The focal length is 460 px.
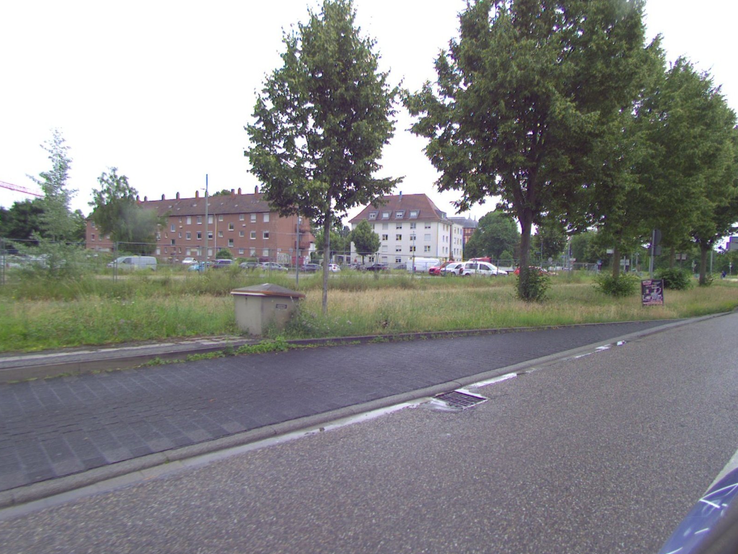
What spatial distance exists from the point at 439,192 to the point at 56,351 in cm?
1268

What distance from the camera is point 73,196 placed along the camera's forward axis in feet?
54.8

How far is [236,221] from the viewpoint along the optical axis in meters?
77.4

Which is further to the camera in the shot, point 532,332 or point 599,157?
point 599,157

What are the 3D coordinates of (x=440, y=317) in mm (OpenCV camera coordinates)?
(1677, 924, 10977)

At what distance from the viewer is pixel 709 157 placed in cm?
2179

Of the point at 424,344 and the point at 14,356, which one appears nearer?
the point at 14,356

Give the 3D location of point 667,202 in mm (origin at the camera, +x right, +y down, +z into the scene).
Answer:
(13825, -3327, 22118)

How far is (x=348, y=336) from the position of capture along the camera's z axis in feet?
28.1

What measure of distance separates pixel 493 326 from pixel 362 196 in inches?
167

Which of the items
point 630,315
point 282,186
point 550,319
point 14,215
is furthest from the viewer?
point 14,215

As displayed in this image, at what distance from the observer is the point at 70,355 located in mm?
6077

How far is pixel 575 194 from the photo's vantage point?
66.2 ft

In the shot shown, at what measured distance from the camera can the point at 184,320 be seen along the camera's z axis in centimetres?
878

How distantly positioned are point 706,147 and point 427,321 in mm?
18397

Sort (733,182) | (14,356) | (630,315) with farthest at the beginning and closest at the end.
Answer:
(733,182) > (630,315) > (14,356)

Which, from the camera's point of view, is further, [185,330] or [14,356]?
[185,330]

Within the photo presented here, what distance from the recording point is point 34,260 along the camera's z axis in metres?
15.7

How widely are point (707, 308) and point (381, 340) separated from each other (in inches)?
589

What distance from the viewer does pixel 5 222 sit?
222ft

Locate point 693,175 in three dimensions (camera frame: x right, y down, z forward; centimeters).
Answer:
(1416, -427, 2091)

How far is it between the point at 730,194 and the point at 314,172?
3083 centimetres

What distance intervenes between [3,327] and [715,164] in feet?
95.6
